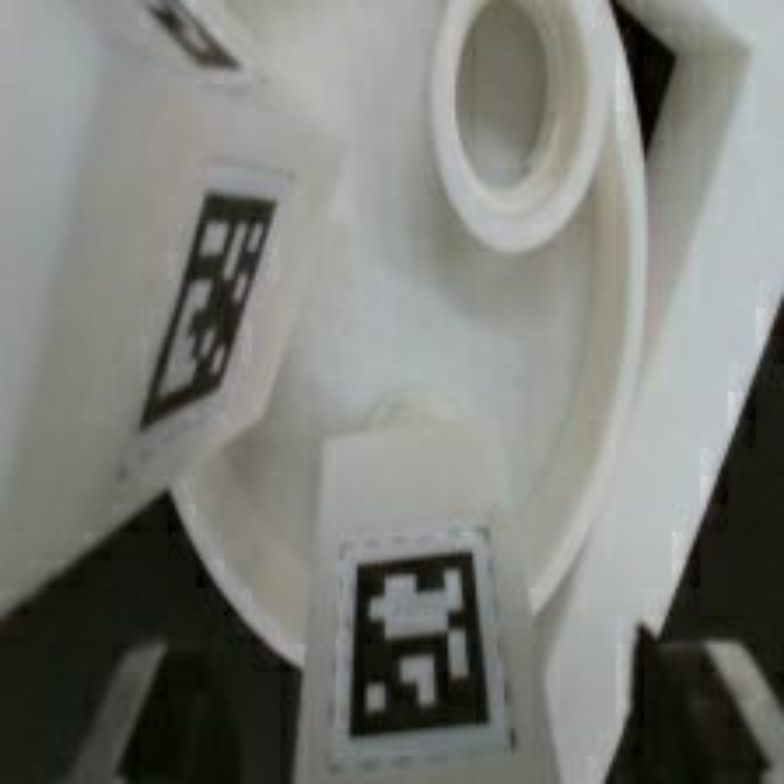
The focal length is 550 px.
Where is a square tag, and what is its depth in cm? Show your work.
Position in the image: (421, 666)
Endpoints: (338, 654), (494, 639)
Apparent span = sqrt((494 - 338)**2 + (654 - 639)**2) = 157 px
True span ~ 2.4 cm
Distance = focal length * true span / apparent span = 550 * 2.4 / 157 = 8.4 cm
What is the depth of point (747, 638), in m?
0.155
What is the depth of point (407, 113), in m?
0.123
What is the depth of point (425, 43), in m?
0.120
